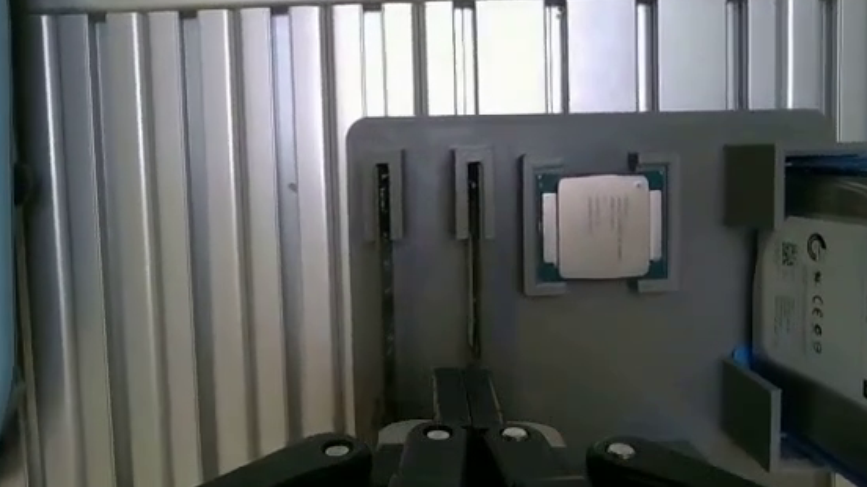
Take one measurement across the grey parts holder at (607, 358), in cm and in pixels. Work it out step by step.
Real span ≈ 17.2 cm
Edge pixels: (352, 290), (748, 290)
Apparent span = 748 - 352 = 396 px
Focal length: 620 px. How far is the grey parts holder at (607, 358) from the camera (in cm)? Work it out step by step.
Distance = focal length × real span / apparent span = 620 × 17.2 / 396 = 26.9 cm
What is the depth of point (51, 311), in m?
0.277
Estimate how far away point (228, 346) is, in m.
0.279
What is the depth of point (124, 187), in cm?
27.5
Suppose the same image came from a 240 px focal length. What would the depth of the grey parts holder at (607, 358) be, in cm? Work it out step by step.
Distance = focal length × real span / apparent span = 240 × 17.2 / 396 = 10.4 cm
